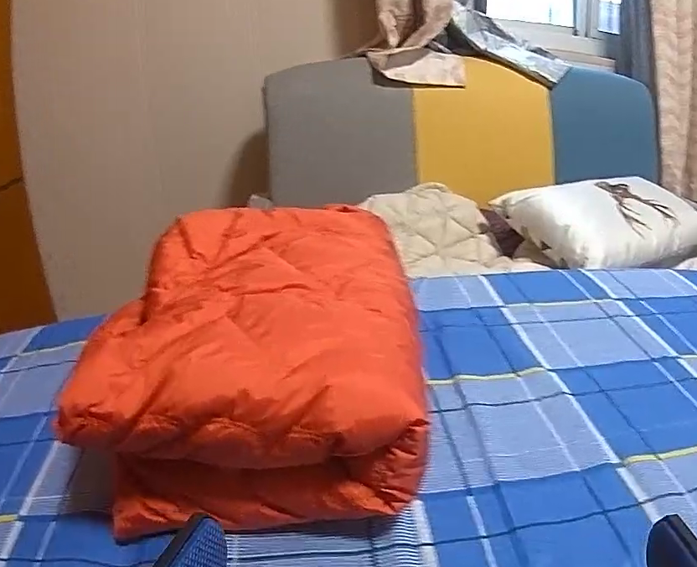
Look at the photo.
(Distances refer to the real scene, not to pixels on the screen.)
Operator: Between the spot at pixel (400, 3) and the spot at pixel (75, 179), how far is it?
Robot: 3.9 ft
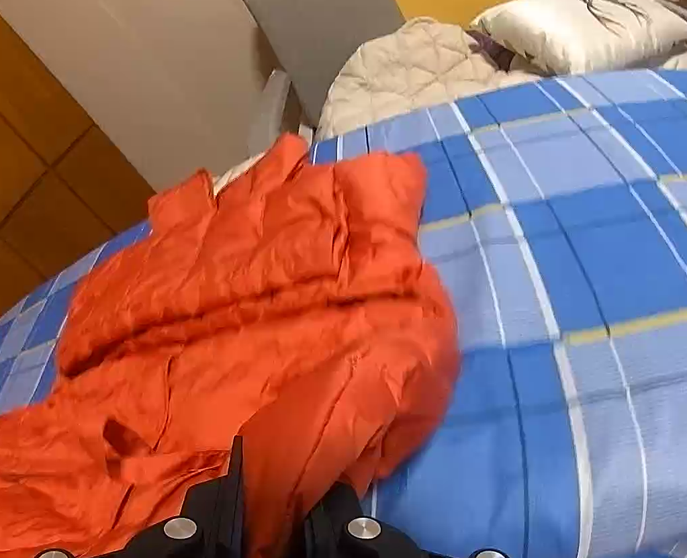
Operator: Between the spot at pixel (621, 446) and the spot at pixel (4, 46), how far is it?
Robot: 6.8 ft
